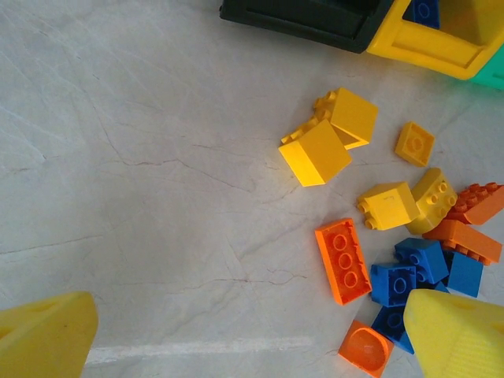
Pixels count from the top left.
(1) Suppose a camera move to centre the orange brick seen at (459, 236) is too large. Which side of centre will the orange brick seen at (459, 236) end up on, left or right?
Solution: left
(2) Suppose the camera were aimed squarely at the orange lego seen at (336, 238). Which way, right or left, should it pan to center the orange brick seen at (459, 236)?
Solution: right
